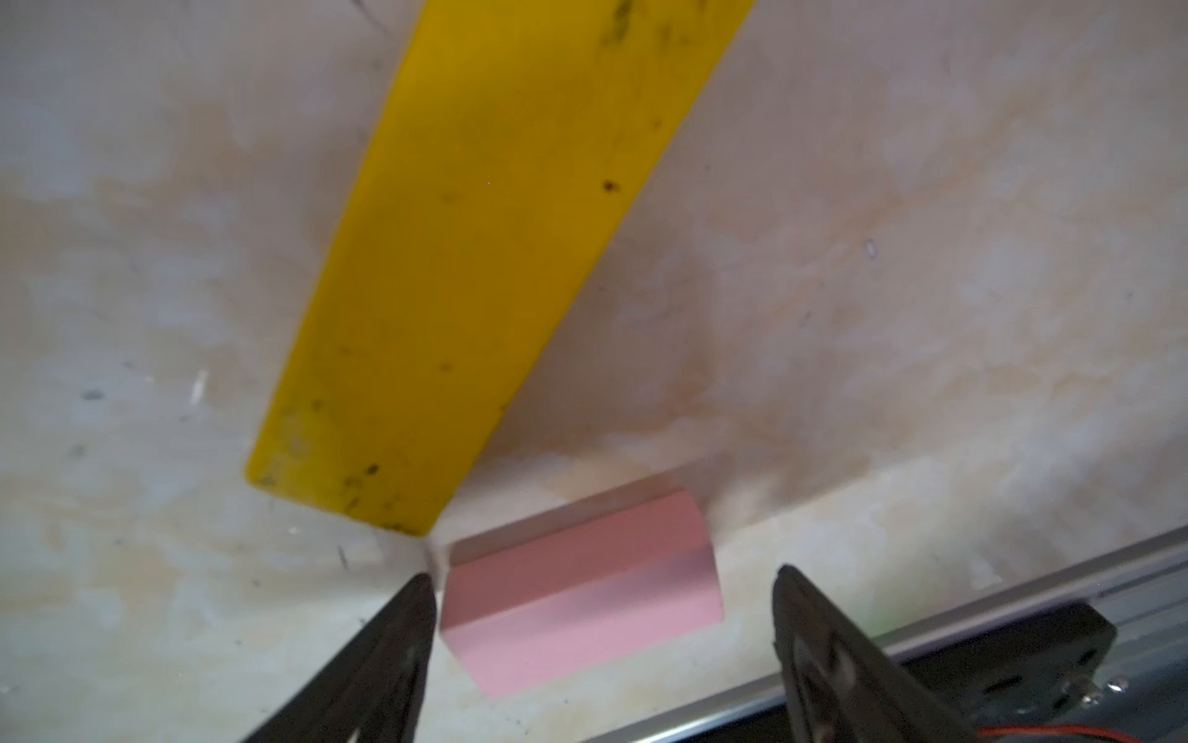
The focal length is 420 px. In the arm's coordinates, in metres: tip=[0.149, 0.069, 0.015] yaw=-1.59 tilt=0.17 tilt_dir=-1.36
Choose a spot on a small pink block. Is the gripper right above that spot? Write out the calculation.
Small pink block: pixel (580, 605)
Spot straight below the gripper: (597, 605)
Offset right in the image ≈ -0.005 m
Offset up in the image ≈ 0.003 m
Image right, in the arm's axes = (cos(yaw), sin(yaw)) = (cos(-1.59), sin(-1.59)) = (-0.019, -1.000)
Image up, in the arm's axes = (-sin(yaw), cos(yaw)) = (1.000, -0.019)
Move = offset right * image right + offset up * image up = -0.005 * (-0.019, -1.000) + 0.003 * (1.000, -0.019) = (0.003, 0.005) m
Target = tip + move = (0.149, 0.069) + (0.003, 0.005) = (0.152, 0.074) m
Length of the move = sqrt(0.003^2 + 0.005^2) = 0.006 m
Lined up (within 0.02 m)? 0.006 < 0.02, so yes
